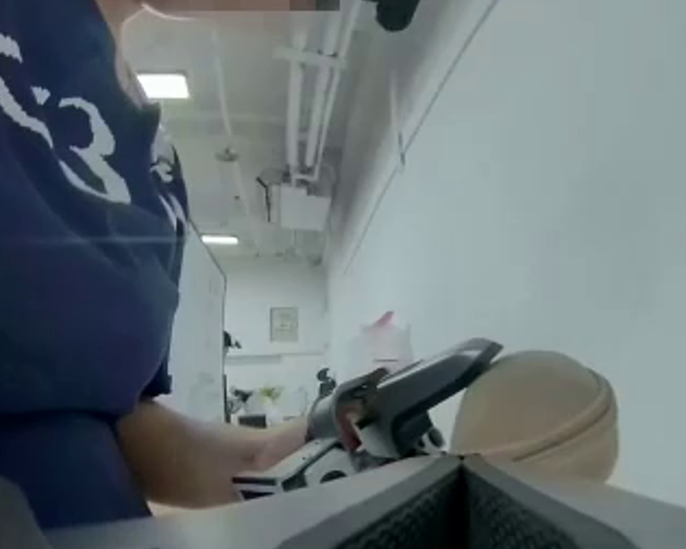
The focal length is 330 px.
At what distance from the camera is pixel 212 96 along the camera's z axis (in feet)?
10.03

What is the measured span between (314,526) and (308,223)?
446.8cm

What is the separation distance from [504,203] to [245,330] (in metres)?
5.64

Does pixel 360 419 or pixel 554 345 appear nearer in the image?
pixel 360 419

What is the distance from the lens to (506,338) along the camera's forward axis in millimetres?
724

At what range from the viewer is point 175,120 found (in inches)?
130.76

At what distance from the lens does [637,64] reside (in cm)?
35.3

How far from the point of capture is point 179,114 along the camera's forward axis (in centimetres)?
324.4

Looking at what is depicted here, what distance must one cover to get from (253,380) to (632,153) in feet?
19.36

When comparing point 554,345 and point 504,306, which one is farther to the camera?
point 504,306

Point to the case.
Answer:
[541, 410]

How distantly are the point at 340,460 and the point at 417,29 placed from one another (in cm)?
209.3

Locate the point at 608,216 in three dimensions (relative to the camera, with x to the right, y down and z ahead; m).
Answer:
(0.431, -0.109, 0.427)

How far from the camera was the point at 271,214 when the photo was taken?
4.46m

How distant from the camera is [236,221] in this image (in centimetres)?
519.5

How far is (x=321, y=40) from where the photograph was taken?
181.0 centimetres

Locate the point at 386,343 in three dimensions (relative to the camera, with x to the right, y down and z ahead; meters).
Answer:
(0.190, 0.313, 1.491)

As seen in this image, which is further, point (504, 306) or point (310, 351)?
point (310, 351)
